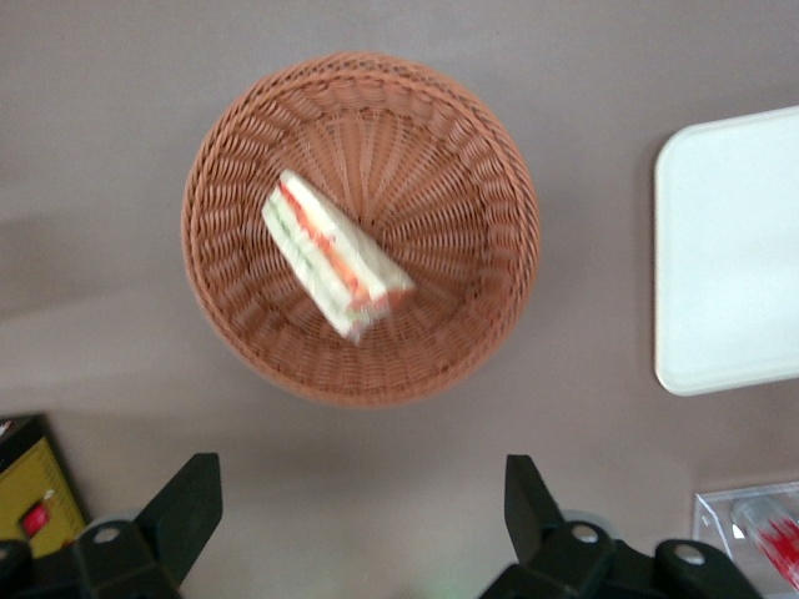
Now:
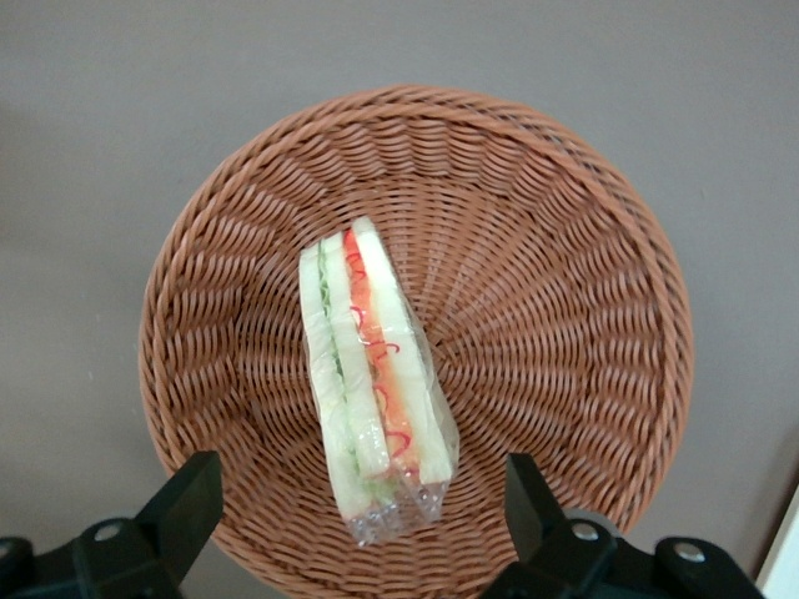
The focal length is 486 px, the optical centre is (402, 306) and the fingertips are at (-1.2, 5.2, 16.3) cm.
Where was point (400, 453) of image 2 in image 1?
[355, 291]
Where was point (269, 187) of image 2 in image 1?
[220, 182]
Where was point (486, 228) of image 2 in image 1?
[363, 136]
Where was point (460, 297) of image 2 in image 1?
[369, 188]
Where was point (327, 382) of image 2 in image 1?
[306, 274]
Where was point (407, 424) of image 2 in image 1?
[352, 275]
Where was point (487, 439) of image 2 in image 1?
[434, 265]
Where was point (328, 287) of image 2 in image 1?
[285, 222]
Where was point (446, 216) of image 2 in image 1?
[335, 141]
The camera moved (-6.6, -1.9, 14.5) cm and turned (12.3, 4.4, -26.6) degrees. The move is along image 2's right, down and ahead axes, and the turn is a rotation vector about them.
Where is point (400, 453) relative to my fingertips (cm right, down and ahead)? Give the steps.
Same point in image 1: (355, 291)
Lens distortion: small
Corrected for the turn = (355, 291) rotated by (-12.3, -4.4, 26.6) degrees = (305, 364)
Disparity in x = 305 − 400 = -95 px
Pixels from centre = 305 − 402 = -97 px
Depth = (focal length × move right − pixels from centre × move ahead) / disparity = (486 × (-6.6) − (-97) × 14.5) / (-95) = (-3207.6 − (-1406.5)) / (-95) = -1801.1 / (-95) = 19.0 cm
Right of the camera = (x − centre x) × depth / focal length = (400 − 402) × 19.0 / 486 = -0.1 cm
Down from the camera = (y − centre y) × depth / focal length = (453 − 306) × 19.0 / 486 = 5.7 cm
From the fingertips = (right, down, depth) − fingertips = (-0.1, 5.7, 19.0) − (-1.2, 5.2, 16.3) = (1.1, 0.5, 2.7) cm
Between the fingers? no
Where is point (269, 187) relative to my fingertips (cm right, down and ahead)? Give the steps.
Same point in image 1: (220, 182)
Lens distortion: small
Corrected for the turn = (220, 182) rotated by (-12.3, -4.4, 26.6) degrees = (238, 209)
Disparity in x = 238 − 269 = -31 px
Pixels from centre = 238 − 402 = -164 px
Depth = (focal length × move right − pixels from centre × move ahead) / disparity = (486 × (-6.6) − (-164) × 14.5) / (-31) = (-3207.6 − (-2378)) / (-31) = -829.6 / (-31) = 26.8 cm
Right of the camera = (x − centre x) × depth / focal length = (269 − 402) × 26.8 / 486 = -7.3 cm
Down from the camera = (y − centre y) × depth / focal length = (187 − 306) × 26.8 / 486 = -6.6 cm
From the fingertips = (right, down, depth) − fingertips = (-7.3, -6.6, 26.8) − (-1.2, 5.2, 16.3) = (-6.1, -11.8, 10.5) cm
Between the fingers? no
